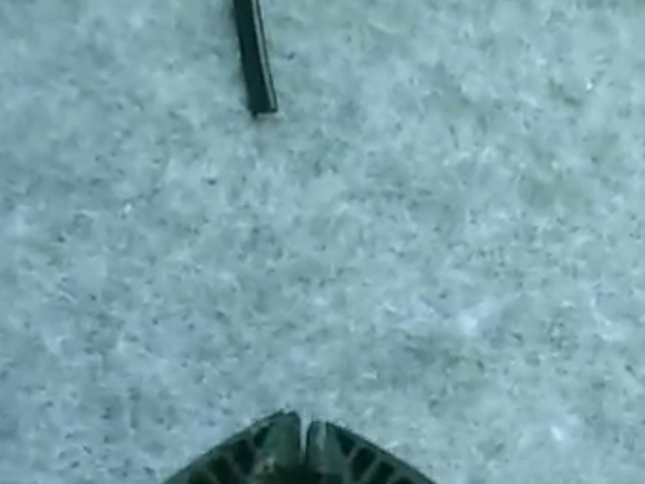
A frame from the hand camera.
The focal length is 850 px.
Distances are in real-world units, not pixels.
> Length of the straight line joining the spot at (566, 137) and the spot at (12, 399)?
0.098 metres
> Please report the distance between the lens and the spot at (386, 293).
0.137 metres
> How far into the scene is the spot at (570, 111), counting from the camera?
0.144 metres
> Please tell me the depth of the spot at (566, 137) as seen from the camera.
0.143 metres
